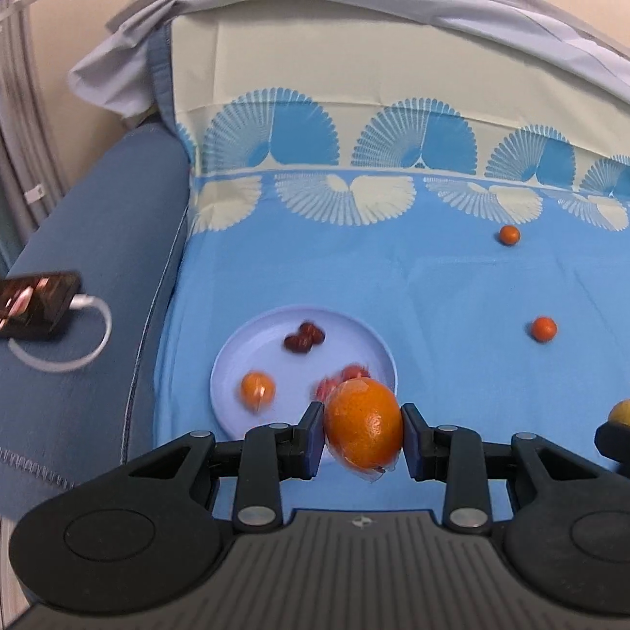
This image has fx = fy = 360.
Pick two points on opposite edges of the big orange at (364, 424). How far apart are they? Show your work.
Actual size ≈ 4.0 cm
Edge pixels: (362, 472), (366, 377)
Apparent size = √((366 - 362)² + (472 - 377)²) = 95 px
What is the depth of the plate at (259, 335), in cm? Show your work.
Actual size ≈ 20.0 cm
Edge pixels: (210, 391), (376, 335)
Apparent size = √((376 - 210)² + (391 - 335)²) = 175 px
Distance from the camera = focal length × actual size / apparent size = 360 × 20.0 / 175 = 41.1 cm
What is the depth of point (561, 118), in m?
0.666
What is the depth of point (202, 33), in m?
0.453
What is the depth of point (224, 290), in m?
0.484
